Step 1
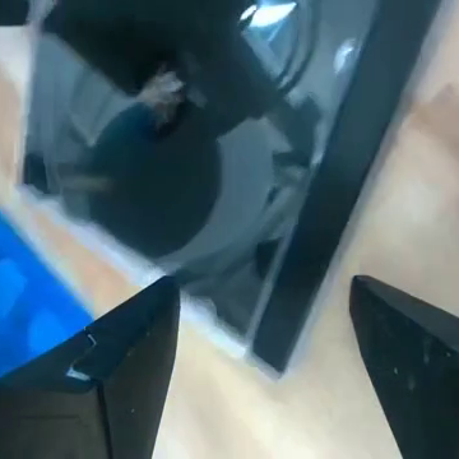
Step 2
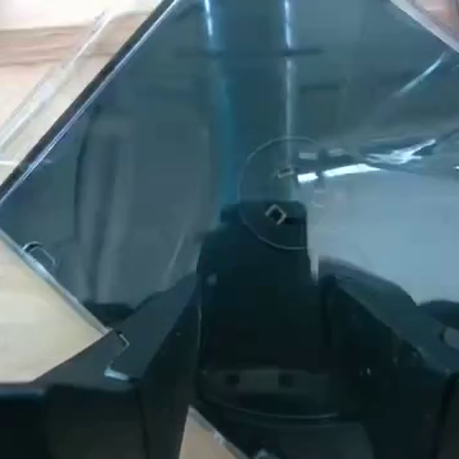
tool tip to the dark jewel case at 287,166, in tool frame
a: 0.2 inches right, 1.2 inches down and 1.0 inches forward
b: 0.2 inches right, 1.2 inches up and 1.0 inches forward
b
